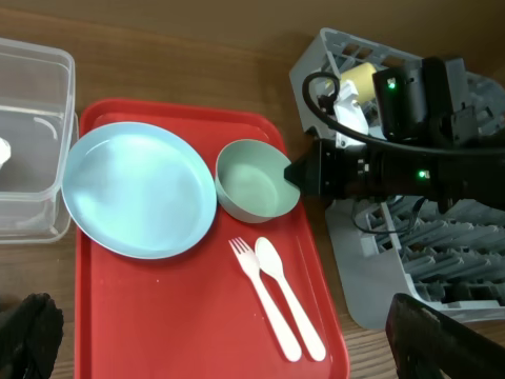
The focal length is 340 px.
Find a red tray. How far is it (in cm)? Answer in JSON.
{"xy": [172, 321], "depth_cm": 36.6}
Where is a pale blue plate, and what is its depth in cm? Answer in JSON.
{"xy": [138, 184], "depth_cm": 43.2}
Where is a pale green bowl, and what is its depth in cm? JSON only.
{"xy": [258, 196], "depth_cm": 48.2}
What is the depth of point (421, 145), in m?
0.293
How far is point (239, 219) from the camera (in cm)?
45.0
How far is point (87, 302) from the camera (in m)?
0.345
